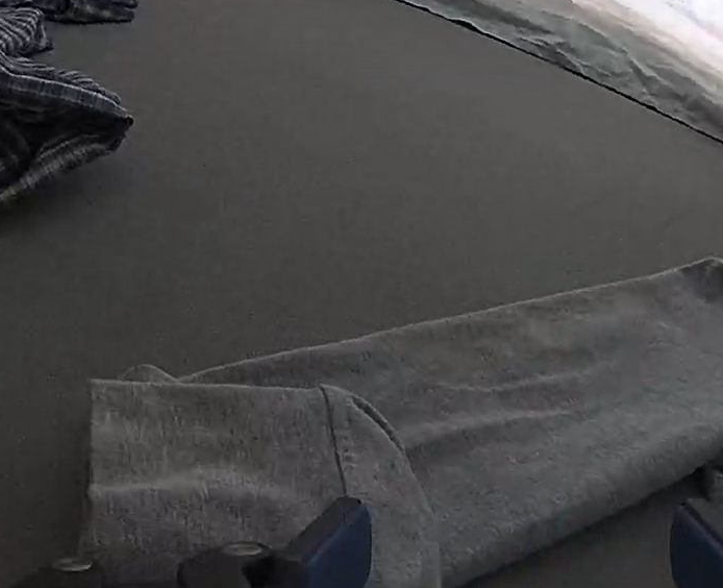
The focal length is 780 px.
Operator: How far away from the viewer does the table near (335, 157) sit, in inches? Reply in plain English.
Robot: The table near (335, 157) sits about 16.6 inches away.
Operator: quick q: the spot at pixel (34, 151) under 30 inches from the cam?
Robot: yep
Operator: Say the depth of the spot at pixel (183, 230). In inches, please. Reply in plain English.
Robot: Looks like 13.7 inches.
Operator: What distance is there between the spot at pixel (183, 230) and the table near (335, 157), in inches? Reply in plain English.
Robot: I get 4.2 inches.
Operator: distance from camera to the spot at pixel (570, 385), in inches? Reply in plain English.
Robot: Roughly 13.2 inches.
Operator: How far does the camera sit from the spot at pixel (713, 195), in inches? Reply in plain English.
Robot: 20.1 inches from the camera.
